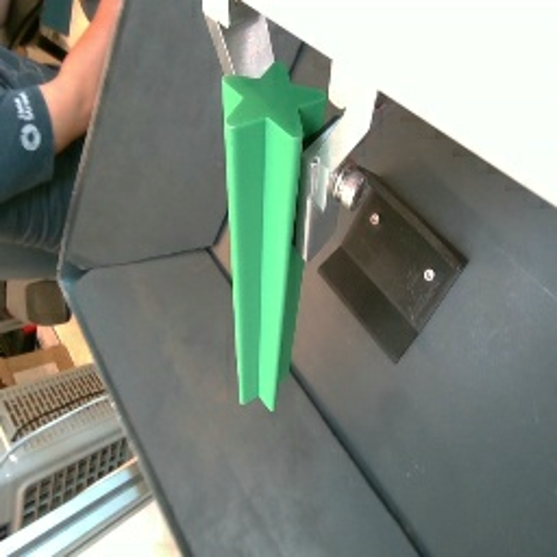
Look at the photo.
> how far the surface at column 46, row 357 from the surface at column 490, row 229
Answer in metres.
Roughly 2.611 metres.
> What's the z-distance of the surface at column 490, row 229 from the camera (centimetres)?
Roughly 33.8 centimetres.
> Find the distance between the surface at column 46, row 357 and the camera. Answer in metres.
Roughly 2.248 metres.
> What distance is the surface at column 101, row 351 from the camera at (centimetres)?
Roughly 49.7 centimetres.
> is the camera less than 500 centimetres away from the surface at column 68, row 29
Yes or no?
Yes.
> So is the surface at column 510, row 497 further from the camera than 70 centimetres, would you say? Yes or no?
No.
